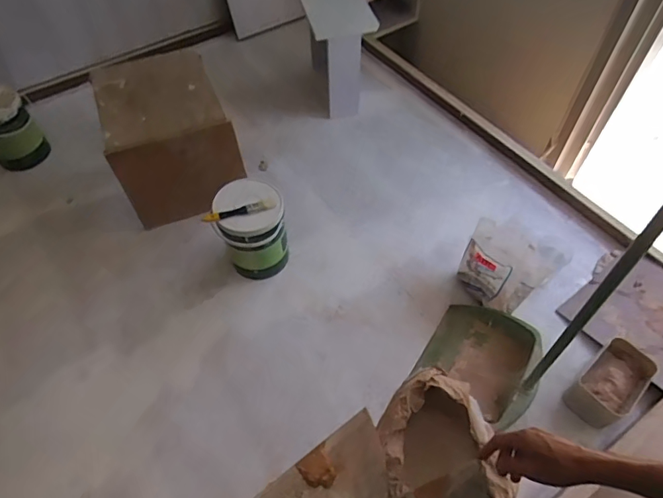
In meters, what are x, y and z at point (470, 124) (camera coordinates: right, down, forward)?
(0.485, -0.432, 1.630)

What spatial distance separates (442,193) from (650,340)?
663mm

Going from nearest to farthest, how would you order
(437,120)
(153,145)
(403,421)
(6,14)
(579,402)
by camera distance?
(403,421) < (579,402) < (153,145) < (437,120) < (6,14)

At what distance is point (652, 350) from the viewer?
1153mm

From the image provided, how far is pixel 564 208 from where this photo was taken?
55.98 inches

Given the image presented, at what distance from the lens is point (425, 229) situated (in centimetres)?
141.5

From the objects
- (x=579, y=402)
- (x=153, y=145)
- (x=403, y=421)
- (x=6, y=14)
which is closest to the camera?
(x=403, y=421)

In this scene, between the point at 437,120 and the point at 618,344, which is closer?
the point at 618,344

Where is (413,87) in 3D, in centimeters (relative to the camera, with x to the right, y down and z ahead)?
(30.0, -58.9, 170.3)

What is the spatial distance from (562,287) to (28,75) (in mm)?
2166

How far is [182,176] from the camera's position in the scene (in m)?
1.290

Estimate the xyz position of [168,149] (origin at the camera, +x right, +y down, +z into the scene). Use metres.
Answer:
(-0.426, -0.260, 1.221)

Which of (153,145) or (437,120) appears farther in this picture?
(437,120)

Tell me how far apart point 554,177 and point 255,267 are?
0.985 meters

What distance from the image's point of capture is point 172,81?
126.0cm

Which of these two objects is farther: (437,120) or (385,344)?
(437,120)

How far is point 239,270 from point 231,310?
0.122 metres

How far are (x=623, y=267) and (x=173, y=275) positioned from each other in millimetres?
1073

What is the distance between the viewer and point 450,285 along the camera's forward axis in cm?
126.4

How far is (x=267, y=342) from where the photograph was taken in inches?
45.47

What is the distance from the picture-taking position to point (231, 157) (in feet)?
4.235

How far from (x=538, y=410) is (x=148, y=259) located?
1.095 meters

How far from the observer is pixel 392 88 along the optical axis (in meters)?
1.689
